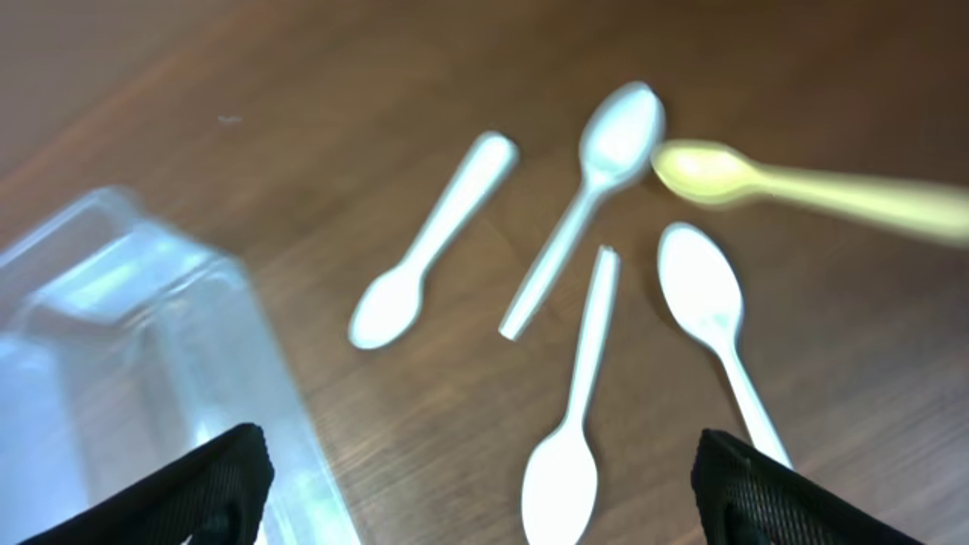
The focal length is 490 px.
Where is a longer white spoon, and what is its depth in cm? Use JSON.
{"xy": [624, 129], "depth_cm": 30.0}
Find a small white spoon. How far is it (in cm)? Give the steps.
Location: (388, 308)
Endpoints: (361, 348), (502, 136)
Apparent span = sqrt((502 - 361)**2 + (348 - 136)**2) = 255 px
True span ~ 16.3 cm
Distance = focal length * true span / apparent span = 490 * 16.3 / 255 = 31.3 cm
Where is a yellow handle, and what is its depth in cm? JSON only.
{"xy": [919, 209], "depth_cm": 25.6}
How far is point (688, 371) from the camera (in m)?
0.264
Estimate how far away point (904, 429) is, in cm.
23.5
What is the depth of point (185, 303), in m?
0.344
